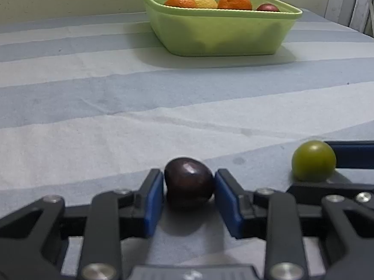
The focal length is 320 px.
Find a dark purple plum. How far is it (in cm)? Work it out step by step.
Pixel: (189, 183)
Endpoints: (186, 157), (192, 209)
Apparent span = √((192 - 186)² + (209 - 157)²) = 52 px
Actual span ≈ 2.6 cm
Distance = focal length · actual span / apparent span = 320 · 2.6 / 52 = 16.0 cm
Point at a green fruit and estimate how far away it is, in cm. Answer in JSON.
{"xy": [313, 160], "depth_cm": 17.1}
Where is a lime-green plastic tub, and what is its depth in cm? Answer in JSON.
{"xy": [218, 32], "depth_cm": 31.2}
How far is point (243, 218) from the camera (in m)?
0.104
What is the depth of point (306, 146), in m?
0.177
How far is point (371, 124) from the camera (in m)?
0.247
